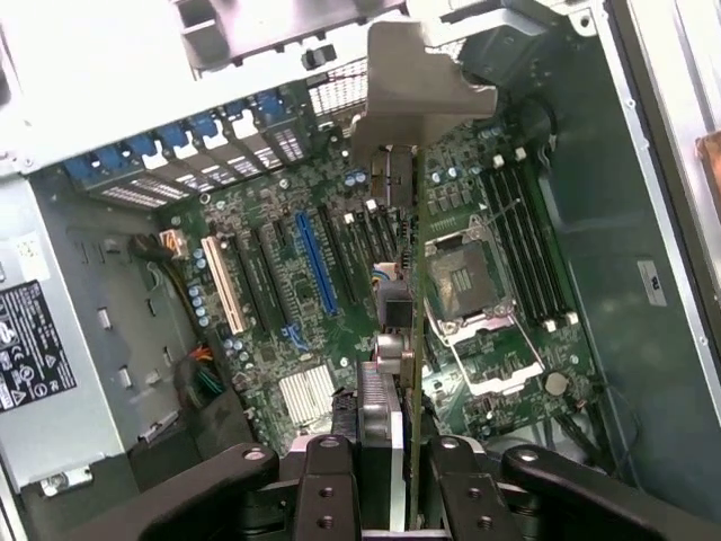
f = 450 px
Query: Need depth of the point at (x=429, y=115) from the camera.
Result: The point at (x=429, y=115) sits about 9.7 centimeters away.
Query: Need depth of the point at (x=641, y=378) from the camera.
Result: The point at (x=641, y=378) sits about 32.4 centimeters away.
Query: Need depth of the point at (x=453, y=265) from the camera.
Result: The point at (x=453, y=265) sits about 38.8 centimeters away.
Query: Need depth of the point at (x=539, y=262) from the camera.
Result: The point at (x=539, y=262) sits about 38.8 centimeters away.
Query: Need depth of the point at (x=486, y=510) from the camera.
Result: The point at (x=486, y=510) sits about 7.8 centimeters away.
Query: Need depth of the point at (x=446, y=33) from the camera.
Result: The point at (x=446, y=33) sits about 25.2 centimeters away.
